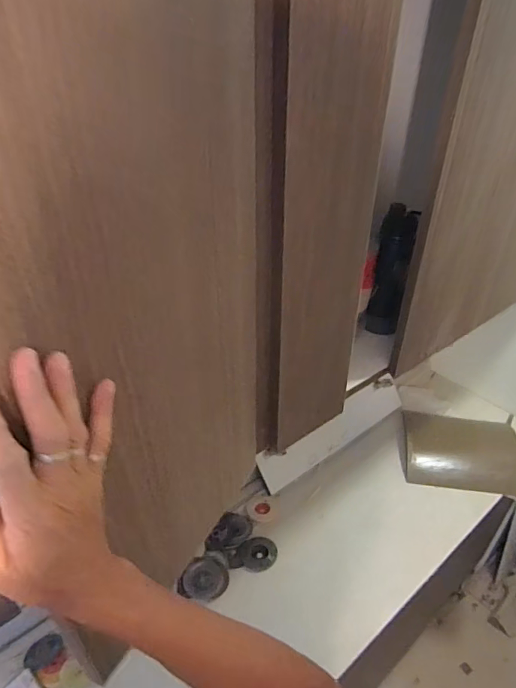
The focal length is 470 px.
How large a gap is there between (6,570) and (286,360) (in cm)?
43.2

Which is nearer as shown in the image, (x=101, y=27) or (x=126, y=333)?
(x=101, y=27)

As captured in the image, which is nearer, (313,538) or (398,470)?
(313,538)

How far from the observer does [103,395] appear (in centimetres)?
34.7

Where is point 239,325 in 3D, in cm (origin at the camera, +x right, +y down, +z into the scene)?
(-1.8, -1.5, 53.1)

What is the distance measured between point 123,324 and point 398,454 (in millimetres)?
1382

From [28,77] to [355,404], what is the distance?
1.47m

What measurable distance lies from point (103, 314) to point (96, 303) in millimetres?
11

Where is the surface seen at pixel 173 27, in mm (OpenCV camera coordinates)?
(-52, -203, 352)

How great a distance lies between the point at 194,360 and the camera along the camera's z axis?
0.47m

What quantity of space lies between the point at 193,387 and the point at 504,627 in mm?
2365

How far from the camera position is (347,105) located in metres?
0.53

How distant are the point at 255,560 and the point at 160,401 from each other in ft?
3.13

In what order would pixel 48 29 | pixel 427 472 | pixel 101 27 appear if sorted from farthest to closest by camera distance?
1. pixel 427 472
2. pixel 101 27
3. pixel 48 29

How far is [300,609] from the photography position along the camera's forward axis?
1129 mm

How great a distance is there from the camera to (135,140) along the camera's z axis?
1.119 ft

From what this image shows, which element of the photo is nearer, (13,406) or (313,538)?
(13,406)

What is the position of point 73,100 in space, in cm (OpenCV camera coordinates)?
(-9.8, -12.8, 29.1)

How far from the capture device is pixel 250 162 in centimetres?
47.4

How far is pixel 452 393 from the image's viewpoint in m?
1.86

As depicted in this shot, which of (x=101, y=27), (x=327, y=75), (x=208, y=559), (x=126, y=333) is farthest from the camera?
(x=208, y=559)

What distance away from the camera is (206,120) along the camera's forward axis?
1.316 ft

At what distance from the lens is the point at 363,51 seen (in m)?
0.52
